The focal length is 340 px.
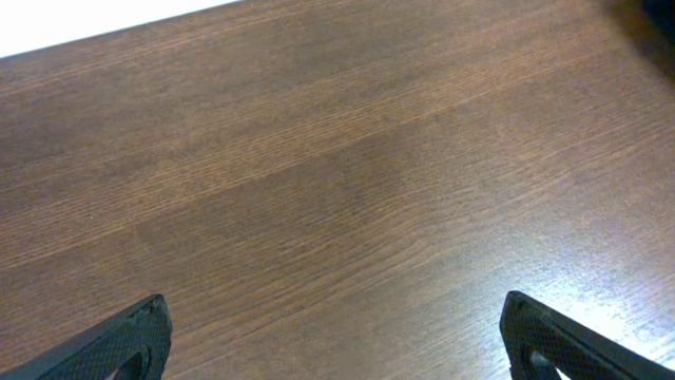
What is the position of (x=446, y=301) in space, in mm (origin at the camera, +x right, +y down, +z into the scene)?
(81, 84, 258)

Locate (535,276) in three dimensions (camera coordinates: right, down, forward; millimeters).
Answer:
(157, 69, 273)

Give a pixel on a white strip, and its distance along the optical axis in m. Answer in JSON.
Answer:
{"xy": [63, 26], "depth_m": 0.244}

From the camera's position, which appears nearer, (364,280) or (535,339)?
(535,339)

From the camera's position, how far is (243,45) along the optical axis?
277 mm

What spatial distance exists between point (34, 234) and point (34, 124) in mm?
79

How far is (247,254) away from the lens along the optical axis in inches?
9.59

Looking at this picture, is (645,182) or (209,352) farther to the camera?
(645,182)

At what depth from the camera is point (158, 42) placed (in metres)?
0.27

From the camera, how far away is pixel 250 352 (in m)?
0.23

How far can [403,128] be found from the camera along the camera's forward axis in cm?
28.3

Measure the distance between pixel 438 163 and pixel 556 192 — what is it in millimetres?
109

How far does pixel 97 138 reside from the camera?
0.24 meters

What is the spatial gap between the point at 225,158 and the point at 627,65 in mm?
392

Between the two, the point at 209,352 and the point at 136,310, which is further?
the point at 209,352

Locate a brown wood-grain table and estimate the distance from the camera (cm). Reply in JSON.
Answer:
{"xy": [348, 179], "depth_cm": 26.7}

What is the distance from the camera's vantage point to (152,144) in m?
0.25

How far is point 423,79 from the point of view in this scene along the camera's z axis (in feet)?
0.97

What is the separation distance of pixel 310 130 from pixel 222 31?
0.361 ft
